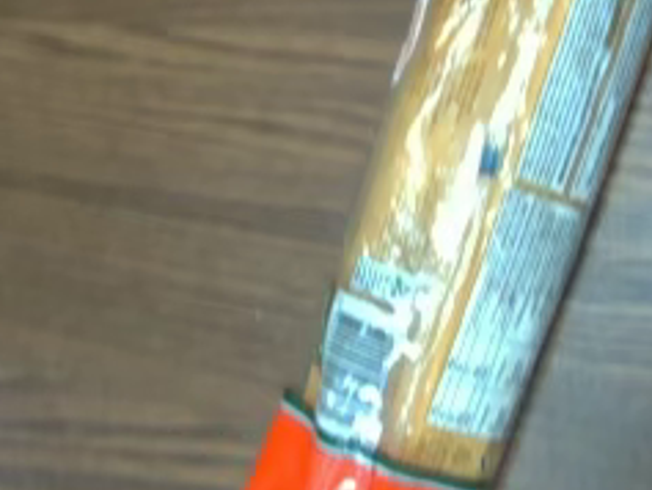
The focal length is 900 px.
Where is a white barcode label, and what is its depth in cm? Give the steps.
Pixel: (537, 235)
Opposite edges: (466, 434), (549, 200)
Size in the image = sqrt((549 - 466)^2 + (434 - 200)^2) = 248 px
Real size: about 8.1 cm
Depth = focal length * real size / size in the image = 900 * 8.1 / 248 = 29.4 cm
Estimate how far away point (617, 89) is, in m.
0.29
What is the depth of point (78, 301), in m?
0.40
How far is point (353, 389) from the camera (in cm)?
29.2
